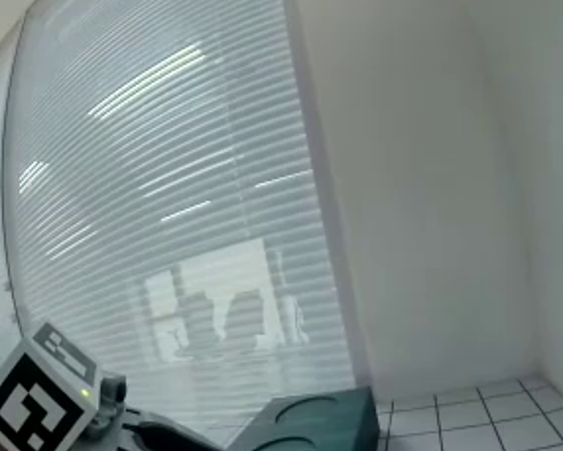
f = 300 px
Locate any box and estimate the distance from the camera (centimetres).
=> (306, 416), 29.2 centimeters
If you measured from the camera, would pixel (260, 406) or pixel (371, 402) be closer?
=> Pixel (371, 402).
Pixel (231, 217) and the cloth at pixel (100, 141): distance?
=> Not in this picture.
